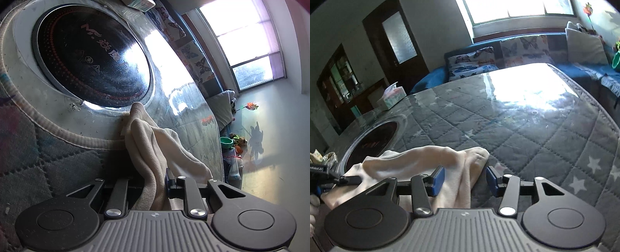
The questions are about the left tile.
What is the distance between the camera and the black round hob seen at <90, 57>? Roughly is fine.
16 centimeters.
Along the viewing direction, how far away is the point at <71, 183>? Roughly is fine.
10 centimeters.
If I'm looking through this camera, how far away is the point at <236, 110>? Roughly is fine.
254 centimeters.
Which is farther away in this picture, the point at <104, 17> or the point at <143, 141>?
The point at <104, 17>.
